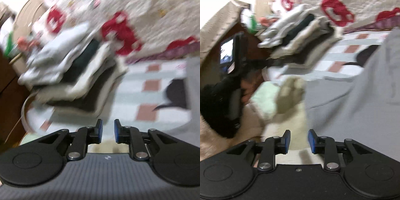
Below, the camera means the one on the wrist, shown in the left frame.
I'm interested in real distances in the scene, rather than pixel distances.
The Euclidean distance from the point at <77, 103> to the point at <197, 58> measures 0.623 m.
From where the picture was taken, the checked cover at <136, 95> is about 0.429 m away.
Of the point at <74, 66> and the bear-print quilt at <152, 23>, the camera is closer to the point at <74, 66>.
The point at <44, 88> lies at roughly 0.389 m from the camera.
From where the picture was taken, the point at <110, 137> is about 0.349 m away.
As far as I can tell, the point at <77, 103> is 0.379 m from the camera.
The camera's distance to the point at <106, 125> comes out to 0.389 m.
